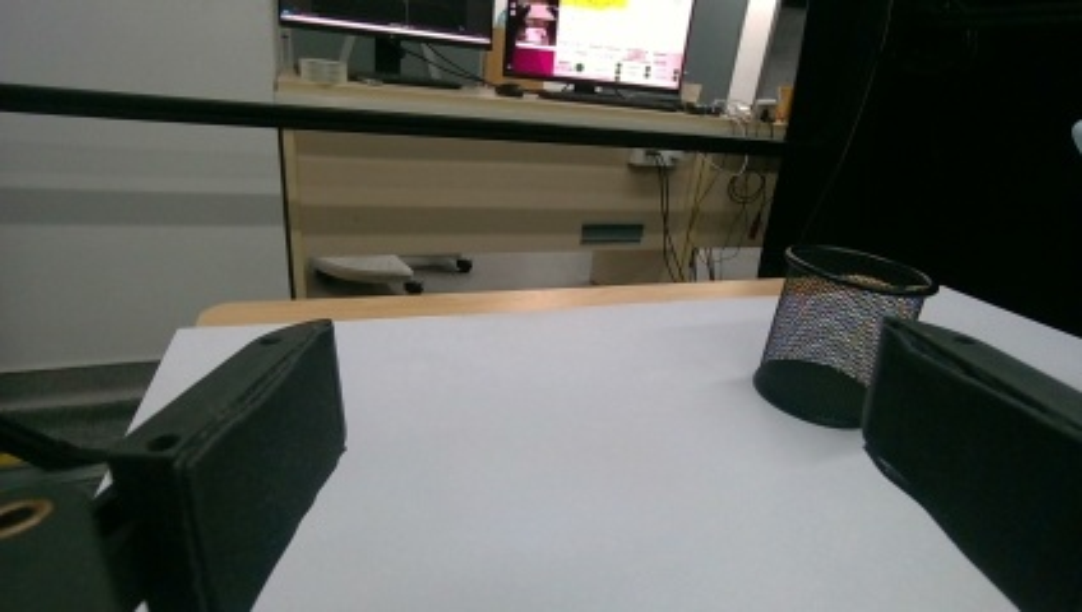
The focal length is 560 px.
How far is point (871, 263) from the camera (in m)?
0.378
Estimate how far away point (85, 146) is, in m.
1.131
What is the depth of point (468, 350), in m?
0.405
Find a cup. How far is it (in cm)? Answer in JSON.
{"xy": [838, 332], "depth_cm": 33.5}
